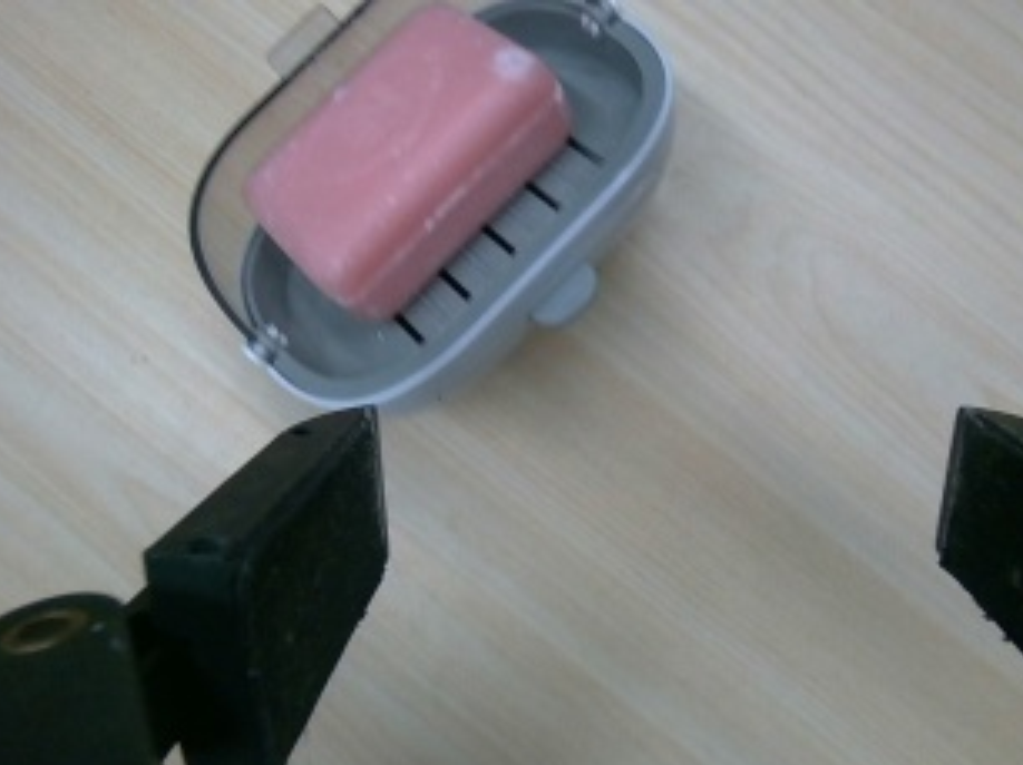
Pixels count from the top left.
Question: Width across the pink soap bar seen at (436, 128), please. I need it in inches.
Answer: roughly 1.9 in

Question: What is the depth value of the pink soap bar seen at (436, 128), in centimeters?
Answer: roughly 17.1 cm

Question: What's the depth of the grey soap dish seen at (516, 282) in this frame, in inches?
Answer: roughly 7.2 in

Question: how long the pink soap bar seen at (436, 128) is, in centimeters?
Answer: roughly 7.3 cm

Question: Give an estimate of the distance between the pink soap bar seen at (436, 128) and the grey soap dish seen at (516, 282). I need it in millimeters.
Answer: roughly 40 mm

